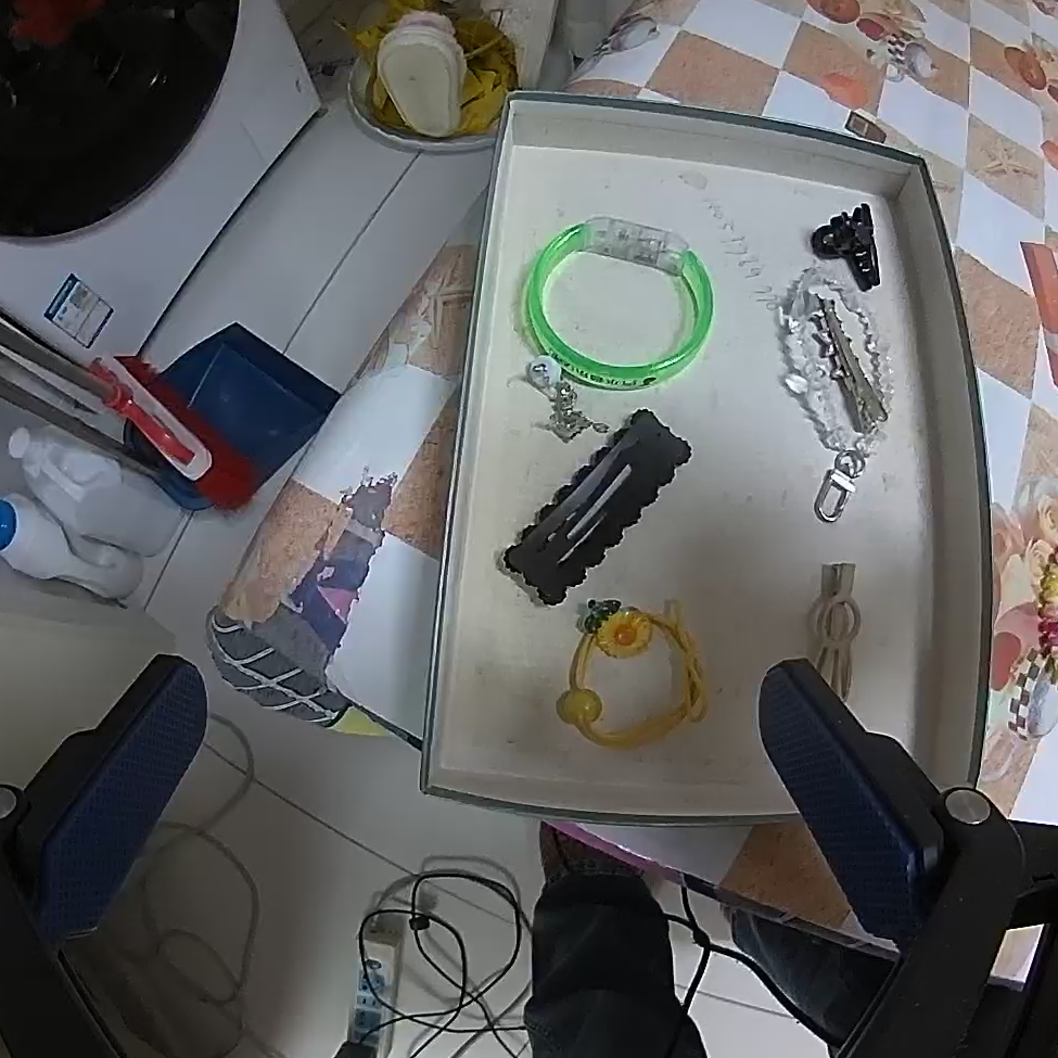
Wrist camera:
Query: Measured from the camera's view, what's the offset of the beige clip @ <836, 625> from the grey tray @ <969, 424> in left/right, up/down and forward/back? I need it in cm.
Result: 6.2 cm to the left / 8.0 cm down / 0.9 cm forward
Query: In this image, would the black hair clip @ <600, 506> be right or left of the beige clip @ <836, 625>?
Result: left
Query: Pretend the robot grabs the beige clip @ <836, 625> and brings it to the washing machine @ <20, 45>. Does the gripper carry it left or right in the frame?
Result: left
Query: In terms of the image's left and right, which way does the silver clip @ <844, 369> go to reach the power strip?
Result: left
Query: Thinking about the power strip, would the black hair clip @ <600, 506> need to go farther away from the camera or closer to the camera to end up in the same spot?
Result: farther
Query: Would you say the black hair clip @ <600, 506> is narrower than 1.3 cm? Answer yes or no.
Result: no
Query: Assuming the beige clip @ <836, 625> stays put, should the silver clip @ <844, 369> be carried down or up in the picture to reach it?
Result: down
Query: For moving the black hair clip @ <600, 506> to the washing machine @ <20, 45>, state the direction in the image: up or down.
Result: up
